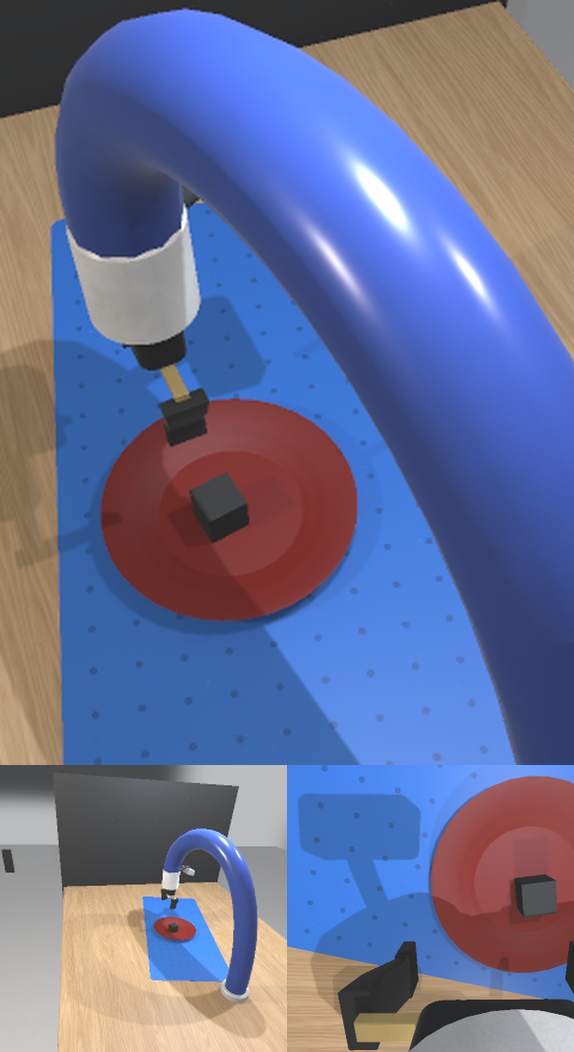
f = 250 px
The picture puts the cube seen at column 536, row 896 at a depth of twenty-one centimetres.
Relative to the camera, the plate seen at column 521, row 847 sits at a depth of twenty-three centimetres.
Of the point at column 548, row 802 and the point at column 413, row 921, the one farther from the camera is the point at column 413, row 921.
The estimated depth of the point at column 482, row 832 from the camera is twenty-two centimetres.
